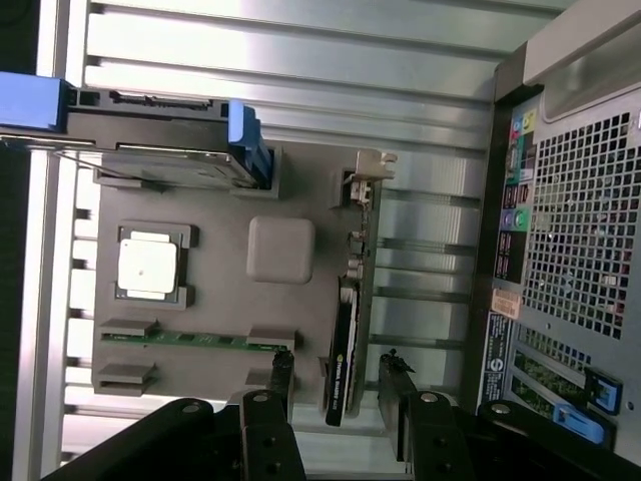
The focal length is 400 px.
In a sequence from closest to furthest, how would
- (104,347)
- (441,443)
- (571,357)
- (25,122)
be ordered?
(441,443) < (25,122) < (571,357) < (104,347)

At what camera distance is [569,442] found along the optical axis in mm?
83

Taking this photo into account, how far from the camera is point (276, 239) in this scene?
172 mm

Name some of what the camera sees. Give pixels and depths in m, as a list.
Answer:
- grey holder [215,302]: 0.313 m
- gpu [346,321]: 0.242 m

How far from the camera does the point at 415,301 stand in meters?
0.327

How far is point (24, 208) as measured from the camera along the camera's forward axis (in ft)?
1.051

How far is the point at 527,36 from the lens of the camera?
317 mm

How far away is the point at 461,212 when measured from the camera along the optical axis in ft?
1.065

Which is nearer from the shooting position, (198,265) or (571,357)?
(571,357)

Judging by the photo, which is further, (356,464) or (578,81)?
(356,464)

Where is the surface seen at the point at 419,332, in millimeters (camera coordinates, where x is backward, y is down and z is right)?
(-328, 72, 83)

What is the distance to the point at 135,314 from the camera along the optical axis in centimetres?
30.6

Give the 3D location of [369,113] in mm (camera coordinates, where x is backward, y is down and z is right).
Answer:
(-317, -106, 40)

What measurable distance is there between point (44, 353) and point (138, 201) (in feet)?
0.483

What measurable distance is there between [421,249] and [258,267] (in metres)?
0.188

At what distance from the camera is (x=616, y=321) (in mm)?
188

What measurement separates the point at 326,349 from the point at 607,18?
270mm

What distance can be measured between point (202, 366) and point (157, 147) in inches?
8.21
